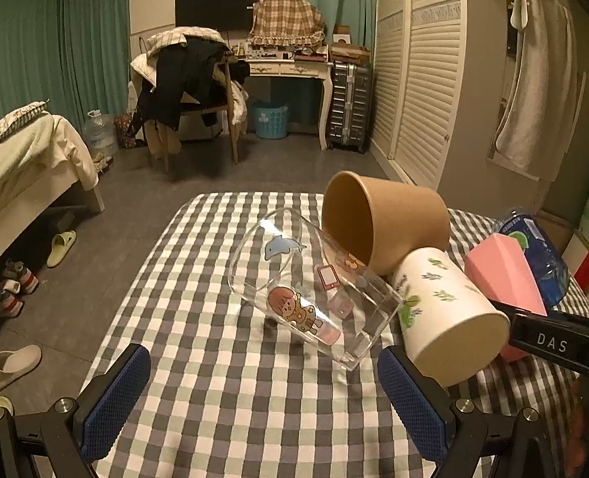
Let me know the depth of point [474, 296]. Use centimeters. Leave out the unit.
13.3

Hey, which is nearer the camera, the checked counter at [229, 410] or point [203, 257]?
checked counter at [229, 410]

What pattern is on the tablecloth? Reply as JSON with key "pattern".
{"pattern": "checked"}

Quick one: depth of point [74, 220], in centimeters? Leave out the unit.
117.9

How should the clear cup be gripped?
Gently, by its sides

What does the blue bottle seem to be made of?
It seems to be made of plastic.

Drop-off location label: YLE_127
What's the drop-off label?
YLE_127

